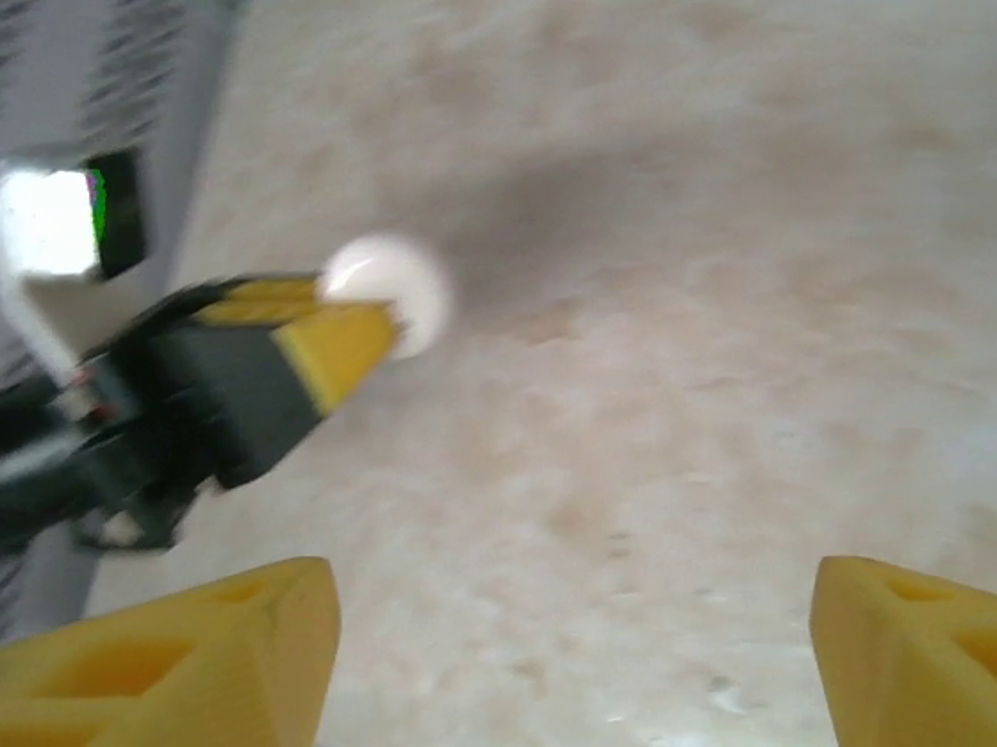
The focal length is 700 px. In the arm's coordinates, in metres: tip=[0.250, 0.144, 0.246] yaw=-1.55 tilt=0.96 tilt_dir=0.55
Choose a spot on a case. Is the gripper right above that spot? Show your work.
Case: pixel (391, 287)
Going straight down, the gripper lands at: (923, 577)
Offset right in the image ≈ -0.130 m
Offset up in the image ≈ 0.099 m
Image right, in the arm's axes = (cos(yaw), sin(yaw)) = (cos(-1.55), sin(-1.55)) = (0.021, -1.000)
Image up, in the arm's axes = (-sin(yaw), cos(yaw)) = (1.000, 0.021)
Move = offset right * image right + offset up * image up = -0.130 * (0.021, -1.000) + 0.099 * (1.000, 0.021) = (0.096, 0.132) m
Goal = tip + move = (0.250, 0.144) + (0.096, 0.132) = (0.346, 0.276) m
Length of the move = sqrt(0.096^2 + 0.132^2) = 0.163 m
Lined up (within 0.02 m)? 0.163 >= 0.02, so no
